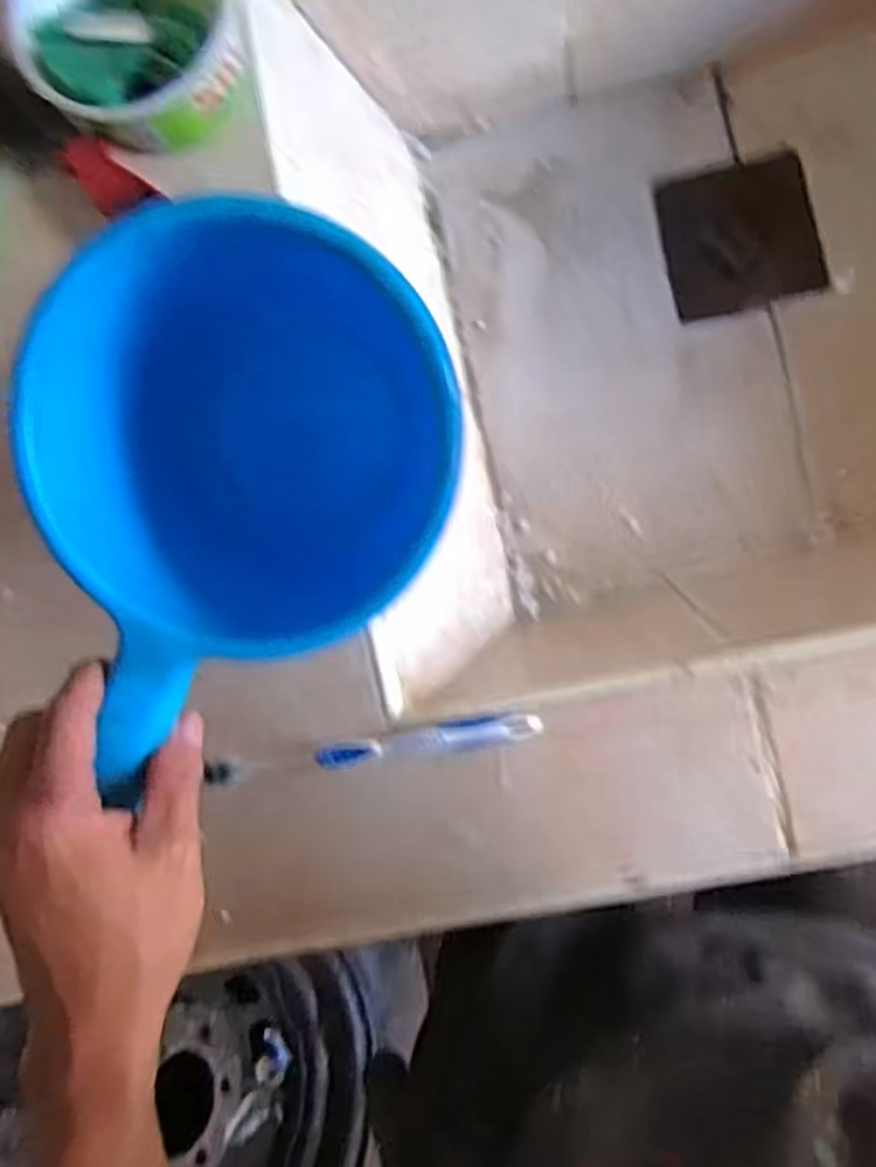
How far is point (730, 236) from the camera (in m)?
0.601
